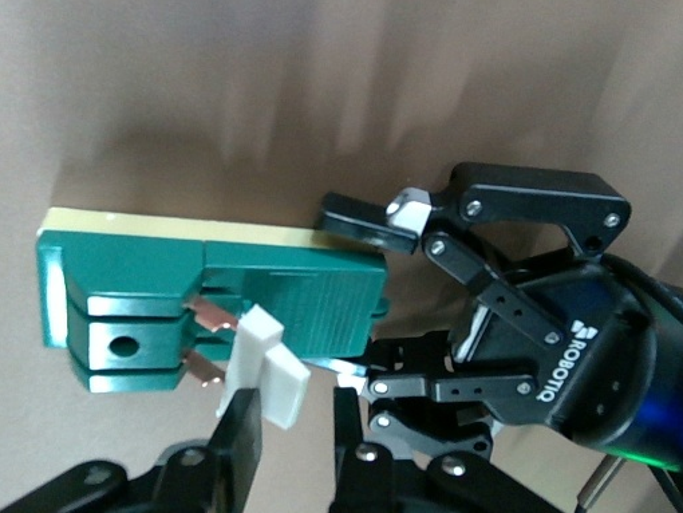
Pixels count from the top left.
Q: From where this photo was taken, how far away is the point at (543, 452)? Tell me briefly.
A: From where the picture was taken, the point at (543, 452) is about 0.338 meters away.
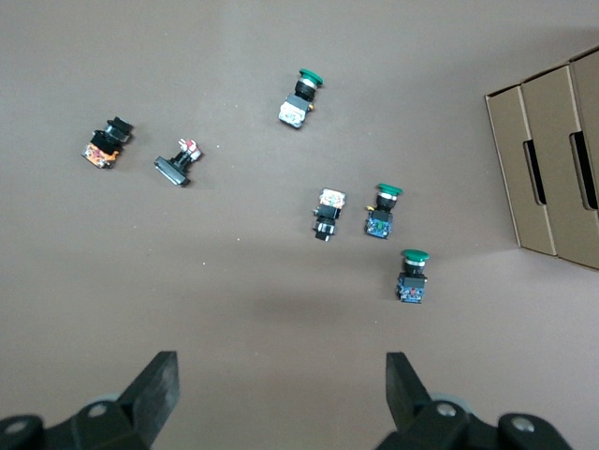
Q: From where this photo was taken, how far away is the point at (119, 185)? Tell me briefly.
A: From where the picture was taken, the point at (119, 185) is about 0.553 meters away.
